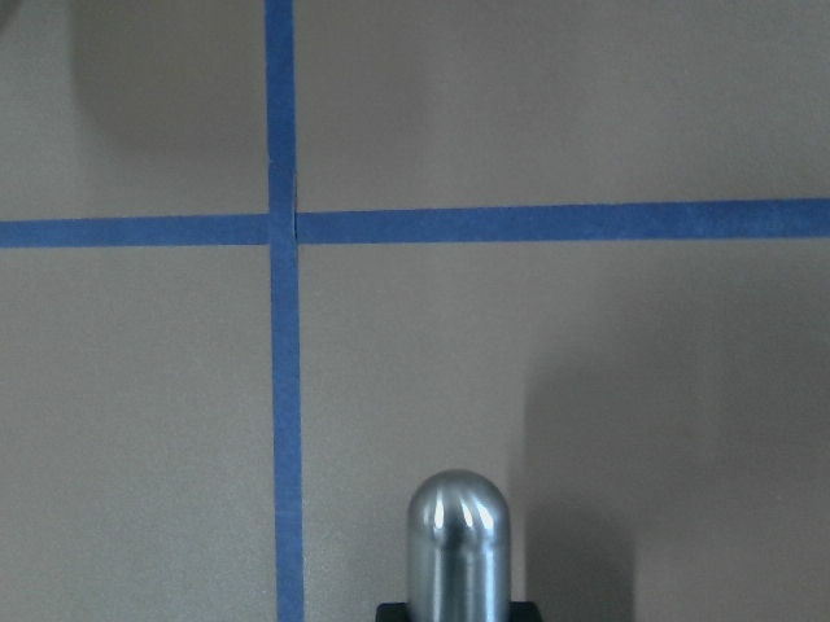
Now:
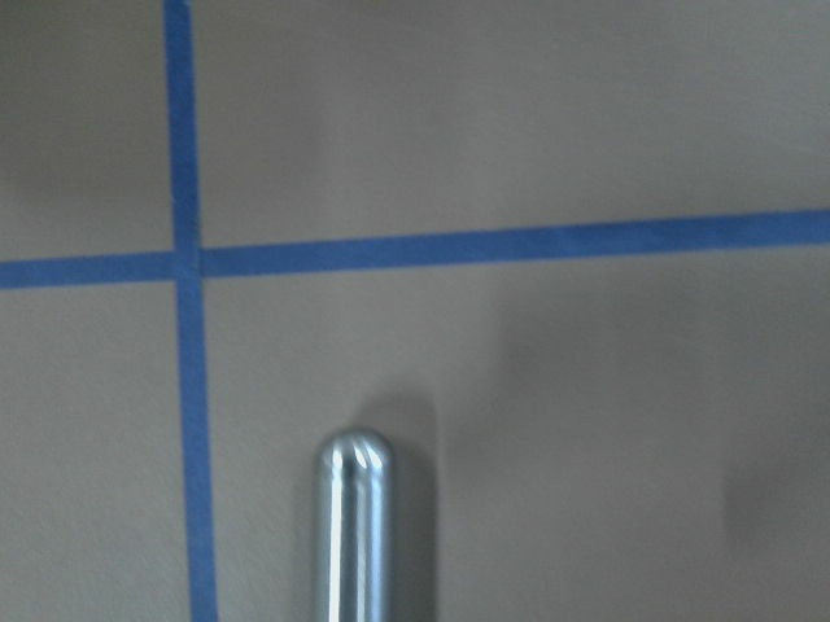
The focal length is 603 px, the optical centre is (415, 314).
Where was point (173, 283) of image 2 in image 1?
[267, 247]
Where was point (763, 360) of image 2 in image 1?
out of view
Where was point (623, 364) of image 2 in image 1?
[750, 357]
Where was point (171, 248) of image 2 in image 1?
[266, 210]
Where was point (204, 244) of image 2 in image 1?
[301, 208]
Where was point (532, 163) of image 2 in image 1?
[663, 132]
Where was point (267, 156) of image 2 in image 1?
[370, 117]
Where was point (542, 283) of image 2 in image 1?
[665, 264]
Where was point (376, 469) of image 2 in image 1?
moved
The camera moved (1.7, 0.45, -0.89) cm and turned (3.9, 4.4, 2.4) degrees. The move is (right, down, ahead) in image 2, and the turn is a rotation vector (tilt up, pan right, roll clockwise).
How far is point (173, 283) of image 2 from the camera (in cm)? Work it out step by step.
In image 1: (267, 247)
Lens distortion: small
With the camera's turn undone = (267, 247) rotated by (-3.9, -4.4, -2.4) degrees = (216, 295)
Shift in x = 216 - 173 = 43 px
Pixels from centre = 216 - 415 = -199 px
Depth = (focal length × move right - pixels from centre × move ahead) / shift = (603 × 1.7 - (-199) × (-0.89)) / 43 = (1025.1 - 177.11) / 43 = 847.99 / 43 = 19.7 cm
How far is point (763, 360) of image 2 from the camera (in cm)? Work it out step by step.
In image 1: out of view, so can't triangulate
Estimated depth ≈ 16.5 cm
